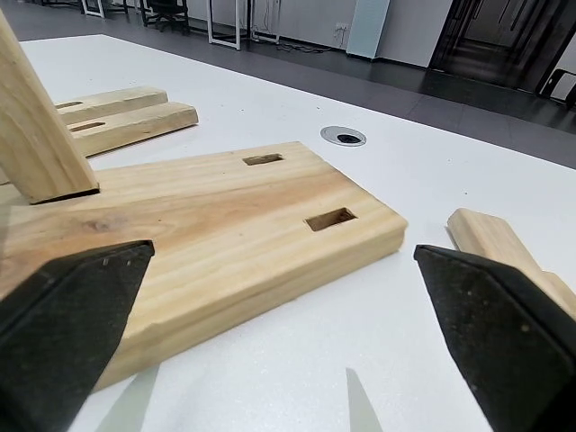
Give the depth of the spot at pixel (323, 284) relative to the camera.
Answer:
approximately 0.155 meters
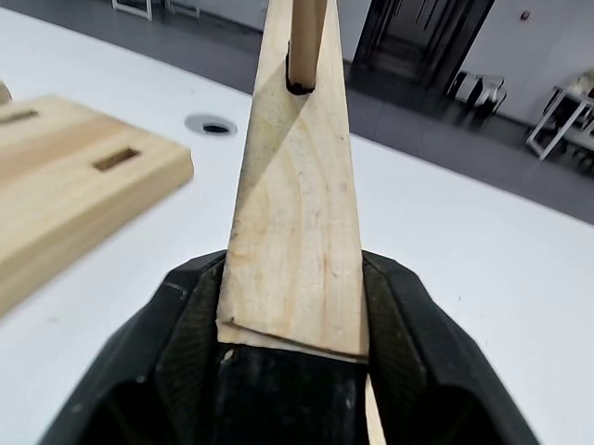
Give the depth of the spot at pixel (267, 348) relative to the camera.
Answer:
approximately 0.070 meters
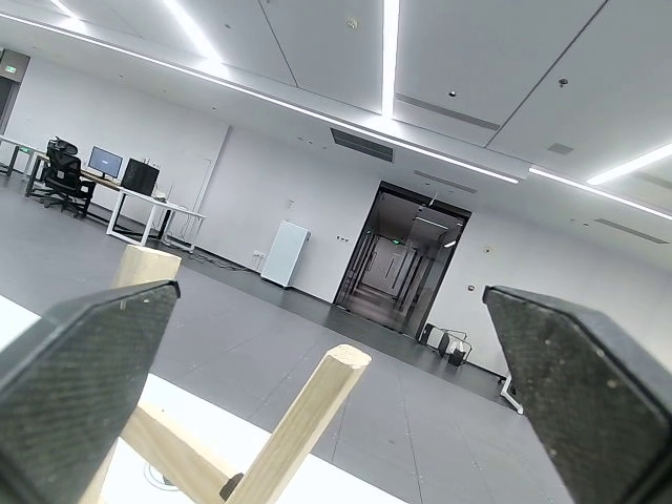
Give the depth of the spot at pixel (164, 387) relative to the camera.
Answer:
approximately 0.468 meters
